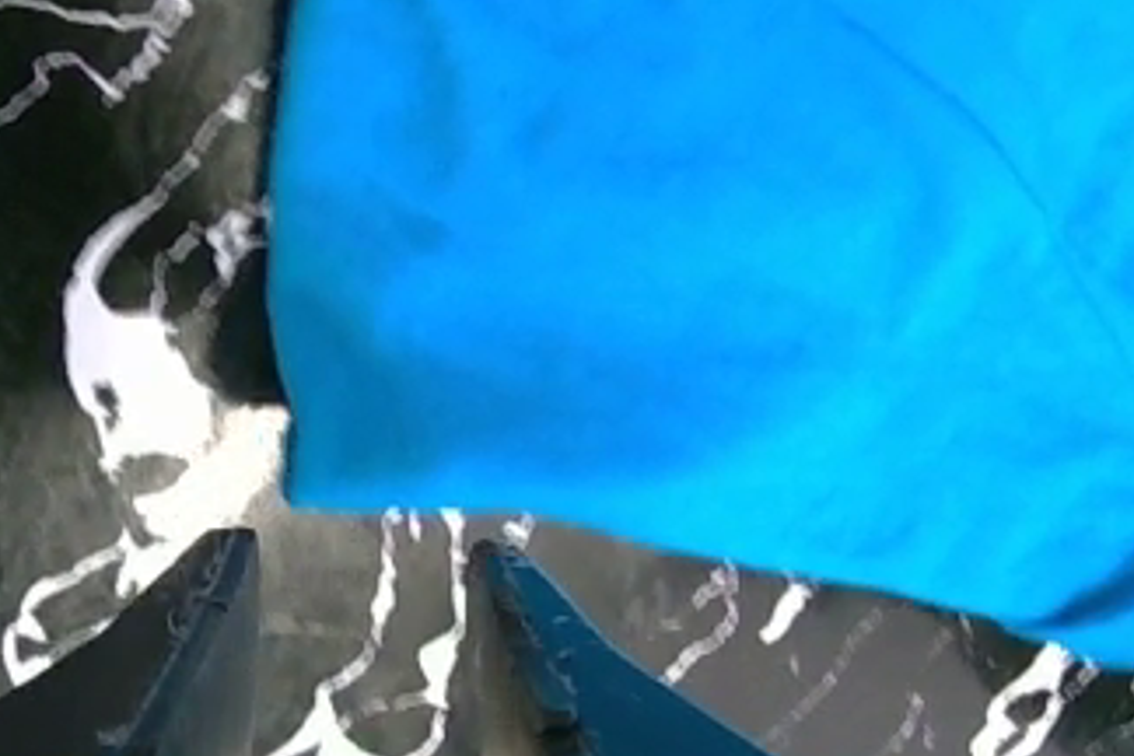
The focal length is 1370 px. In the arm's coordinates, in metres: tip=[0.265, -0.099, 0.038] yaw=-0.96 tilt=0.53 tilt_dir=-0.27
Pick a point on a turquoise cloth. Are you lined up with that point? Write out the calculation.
Turquoise cloth: pixel (890, 64)
Where the gripper would land: (286, 467)
Gap right in the picture ≈ 0.082 m
Gap up in the picture ≈ 0.043 m
Picture right, in the arm's axes = (cos(yaw), sin(yaw)) = (cos(-0.96), sin(-0.96)) = (0.574, -0.819)
Picture up, in the arm's axes = (-sin(yaw), cos(yaw)) = (0.819, 0.574)
Move = gap right × picture right + gap up × picture up = 0.082 × (0.574, -0.819) + 0.043 × (0.819, 0.574) = (0.082, -0.042) m
New position = tip + move = (0.265, -0.099) + (0.082, -0.042) = (0.347, -0.141) m
Distance to move = √(0.082² + (-0.042)²) = 0.092 m
Lined up (within 0.02 m)? 0.092 ≥ 0.02, so no
